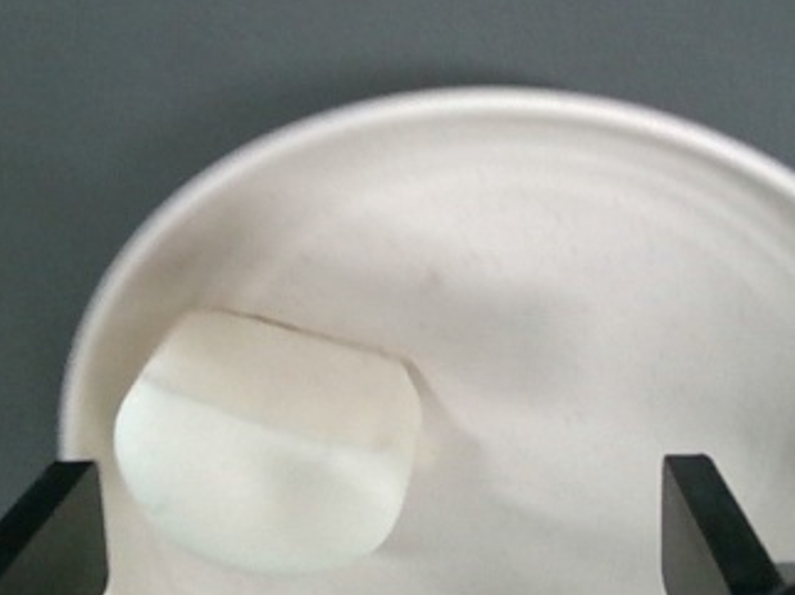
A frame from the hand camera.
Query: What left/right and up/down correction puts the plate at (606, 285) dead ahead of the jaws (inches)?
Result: Right by 1.7 inches; up by 1.3 inches.
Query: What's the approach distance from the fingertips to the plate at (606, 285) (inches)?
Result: 1.6 inches.
